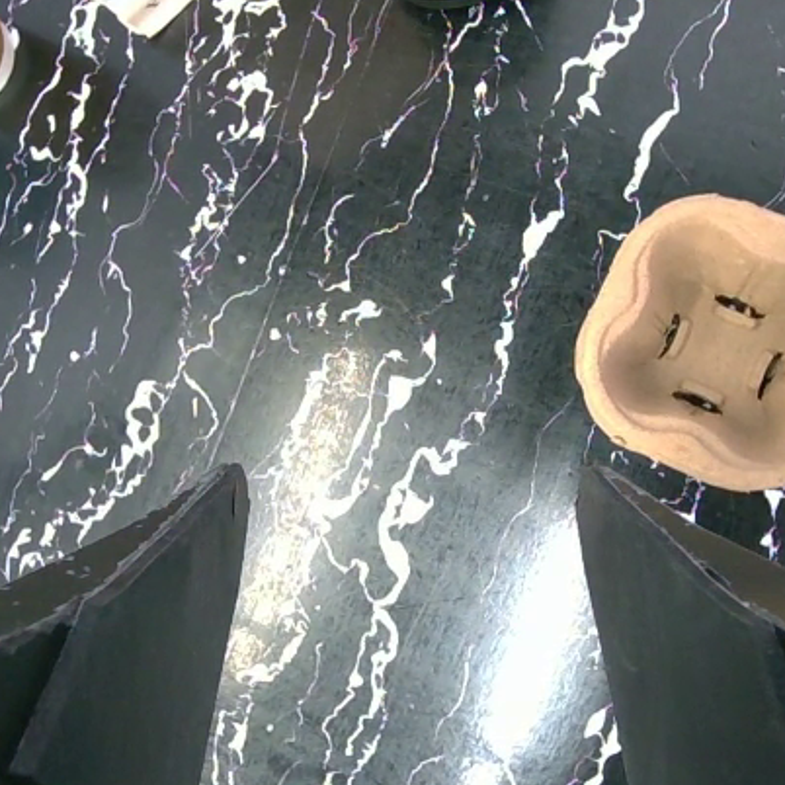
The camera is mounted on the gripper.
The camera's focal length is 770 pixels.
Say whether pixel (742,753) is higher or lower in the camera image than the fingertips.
lower
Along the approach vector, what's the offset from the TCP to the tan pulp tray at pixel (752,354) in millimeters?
139mm
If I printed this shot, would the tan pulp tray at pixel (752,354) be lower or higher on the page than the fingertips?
higher
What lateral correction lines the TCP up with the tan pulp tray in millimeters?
right by 146mm
